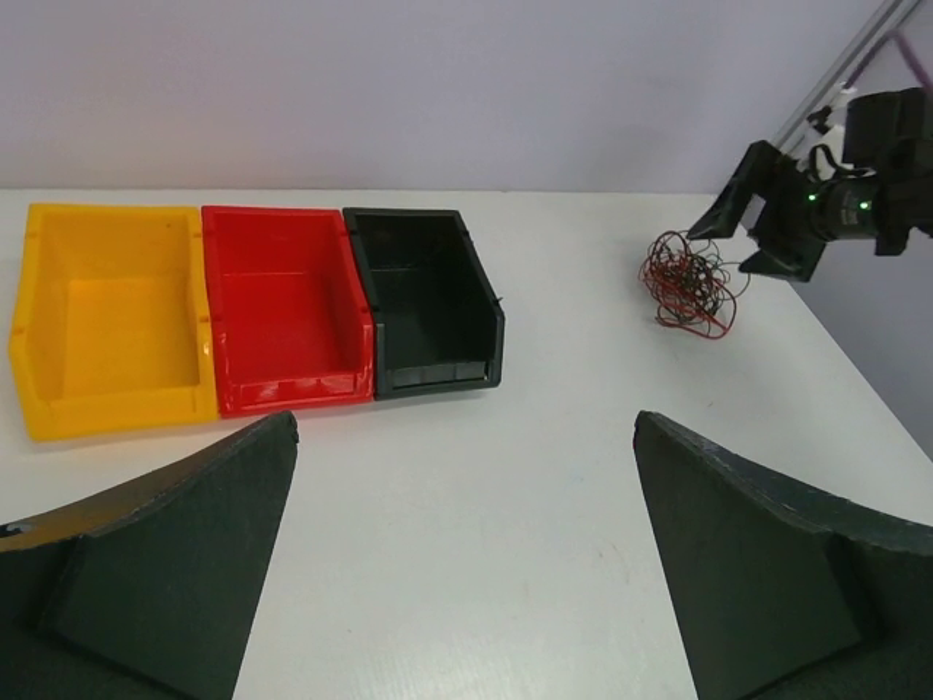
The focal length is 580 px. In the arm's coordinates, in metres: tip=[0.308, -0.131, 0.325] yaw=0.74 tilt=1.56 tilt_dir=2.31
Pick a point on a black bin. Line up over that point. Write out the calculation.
Black bin: at (439, 320)
Where the gripper would land: (330, 664)
Gap right in the picture ≈ 0.064 m
Gap up in the picture ≈ 0.322 m
Picture right, in the arm's axes = (cos(yaw), sin(yaw)) = (cos(0.74), sin(0.74)) = (0.738, 0.674)
Picture up, in the arm's axes = (-sin(yaw), cos(yaw)) = (-0.674, 0.738)
Move = gap right * picture right + gap up * picture up = 0.064 * (0.738, 0.674) + 0.322 * (-0.674, 0.738) = (-0.170, 0.281) m
New position = tip + move = (0.308, -0.131) + (-0.170, 0.281) = (0.138, 0.150) m
Length of the move = sqrt((-0.170)^2 + 0.281^2) = 0.328 m
Lined up already (within 0.02 m)? 0.328 >= 0.02, so no
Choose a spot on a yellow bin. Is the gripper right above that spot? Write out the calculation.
Yellow bin: at (111, 353)
Where the gripper would land: (330, 664)
Gap right in the picture ≈ -0.210 m
Gap up in the picture ≈ 0.216 m
Picture right, in the arm's axes = (cos(yaw), sin(yaw)) = (cos(0.74), sin(0.74)) = (0.738, 0.674)
Picture up, in the arm's axes = (-sin(yaw), cos(yaw)) = (-0.674, 0.738)
Move = gap right * picture right + gap up * picture up = -0.210 * (0.738, 0.674) + 0.216 * (-0.674, 0.738) = (-0.301, 0.018) m
New position = tip + move = (0.308, -0.131) + (-0.301, 0.018) = (0.007, -0.113) m
Length of the move = sqrt((-0.301)^2 + 0.018^2) = 0.302 m
Lined up (within 0.02 m)? 0.302 >= 0.02, so no
